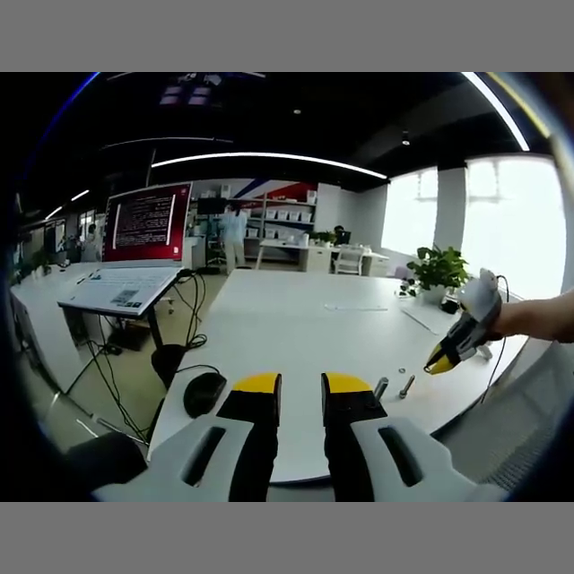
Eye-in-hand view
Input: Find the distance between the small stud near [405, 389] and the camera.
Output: I'd estimate 315 mm.
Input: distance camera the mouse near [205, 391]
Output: About 272 mm from the camera.
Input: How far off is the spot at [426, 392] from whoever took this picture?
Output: Its depth is about 320 mm.
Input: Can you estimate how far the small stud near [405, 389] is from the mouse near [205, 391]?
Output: It comes to 397 mm.
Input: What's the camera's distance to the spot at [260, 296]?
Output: Maybe 819 mm.
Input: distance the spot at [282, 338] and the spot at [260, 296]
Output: Somewhere around 339 mm.
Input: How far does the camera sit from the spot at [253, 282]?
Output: 1008 mm from the camera.
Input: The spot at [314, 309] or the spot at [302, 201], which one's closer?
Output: The spot at [314, 309] is in front.
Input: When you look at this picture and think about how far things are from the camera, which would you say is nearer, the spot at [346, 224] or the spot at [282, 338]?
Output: The spot at [282, 338], I think.
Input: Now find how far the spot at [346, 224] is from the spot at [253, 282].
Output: I get 5777 mm.
